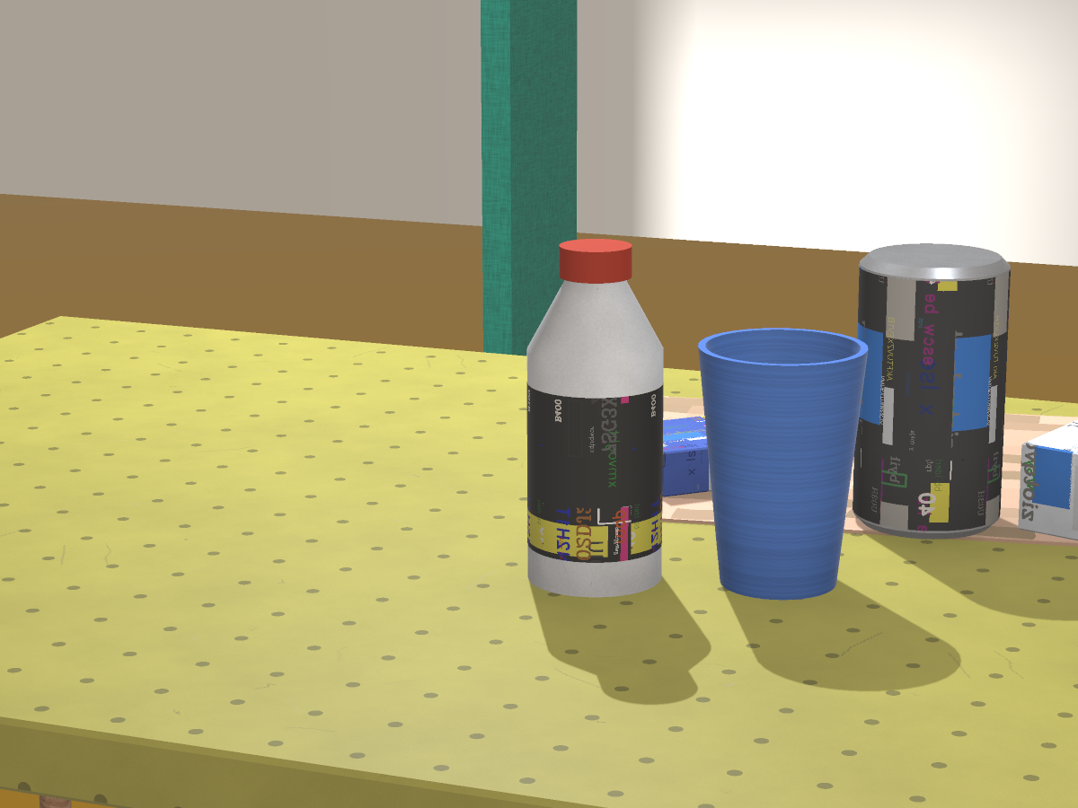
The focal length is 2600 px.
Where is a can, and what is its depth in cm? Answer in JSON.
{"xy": [932, 390], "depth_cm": 112.9}
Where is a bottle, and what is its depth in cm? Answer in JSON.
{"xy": [595, 432], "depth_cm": 105.9}
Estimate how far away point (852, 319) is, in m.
5.181
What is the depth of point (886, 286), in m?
1.128
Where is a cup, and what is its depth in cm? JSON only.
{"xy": [781, 454], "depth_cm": 105.1}
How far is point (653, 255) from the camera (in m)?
5.840
